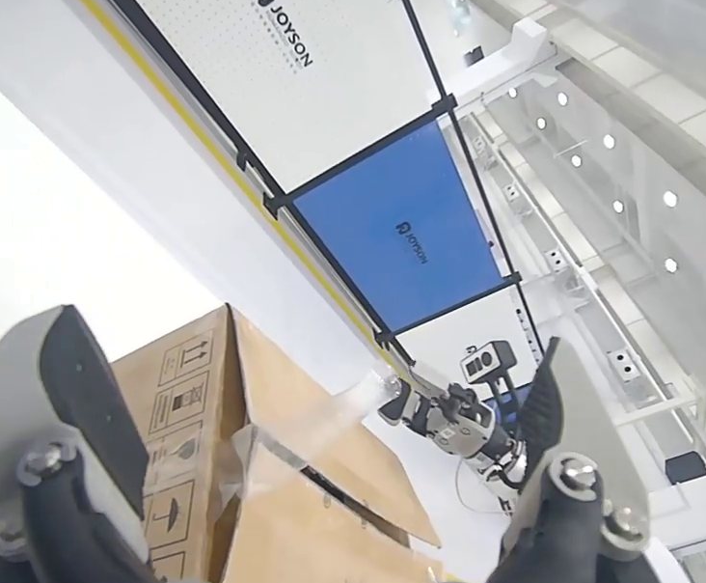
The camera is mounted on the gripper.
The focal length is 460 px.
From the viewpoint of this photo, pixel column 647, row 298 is 7.545 meters away.
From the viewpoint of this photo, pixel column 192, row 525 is 0.224 meters away.
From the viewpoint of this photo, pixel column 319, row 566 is 0.280 meters away.
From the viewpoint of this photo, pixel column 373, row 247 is 3.064 meters away.
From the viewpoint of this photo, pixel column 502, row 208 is 7.294 meters away.
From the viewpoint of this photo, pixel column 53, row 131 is 1.372 meters away.
